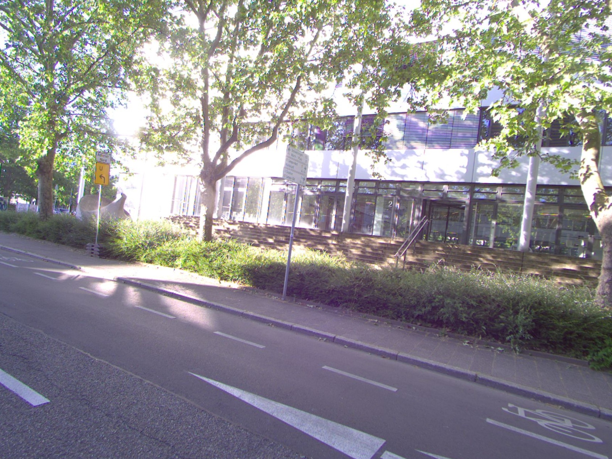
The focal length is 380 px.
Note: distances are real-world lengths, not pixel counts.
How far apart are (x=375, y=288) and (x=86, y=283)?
22.0 feet

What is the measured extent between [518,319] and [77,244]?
575 inches

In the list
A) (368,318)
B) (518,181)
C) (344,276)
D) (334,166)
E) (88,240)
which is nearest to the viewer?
(368,318)

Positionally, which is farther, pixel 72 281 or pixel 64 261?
pixel 64 261

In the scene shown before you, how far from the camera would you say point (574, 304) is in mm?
6877

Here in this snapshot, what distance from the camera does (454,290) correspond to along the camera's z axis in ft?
25.5

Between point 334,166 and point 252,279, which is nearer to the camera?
point 252,279

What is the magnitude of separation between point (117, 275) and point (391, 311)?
7.09 metres

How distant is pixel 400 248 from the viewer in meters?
16.1

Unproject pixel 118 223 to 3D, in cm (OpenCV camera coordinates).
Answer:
(-661, -19, 1300)

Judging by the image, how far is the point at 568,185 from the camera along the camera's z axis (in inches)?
699

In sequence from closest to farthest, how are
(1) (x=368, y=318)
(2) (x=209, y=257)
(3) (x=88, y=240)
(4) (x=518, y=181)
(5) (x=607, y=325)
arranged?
1. (5) (x=607, y=325)
2. (1) (x=368, y=318)
3. (2) (x=209, y=257)
4. (3) (x=88, y=240)
5. (4) (x=518, y=181)

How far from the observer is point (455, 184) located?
20.2 m

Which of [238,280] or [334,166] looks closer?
[238,280]

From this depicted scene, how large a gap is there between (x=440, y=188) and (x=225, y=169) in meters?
17.3

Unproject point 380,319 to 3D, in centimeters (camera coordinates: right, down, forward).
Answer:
(160, 187, 818)

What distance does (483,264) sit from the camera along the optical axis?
14192 millimetres

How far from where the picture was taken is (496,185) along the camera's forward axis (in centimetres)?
1933

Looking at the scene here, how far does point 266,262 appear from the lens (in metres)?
10.4

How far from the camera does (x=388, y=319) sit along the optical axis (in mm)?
8138

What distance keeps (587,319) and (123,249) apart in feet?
39.9

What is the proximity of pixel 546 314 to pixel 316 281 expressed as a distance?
4693 mm

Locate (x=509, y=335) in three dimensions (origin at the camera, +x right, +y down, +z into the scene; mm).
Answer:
(3755, 1894, 7150)
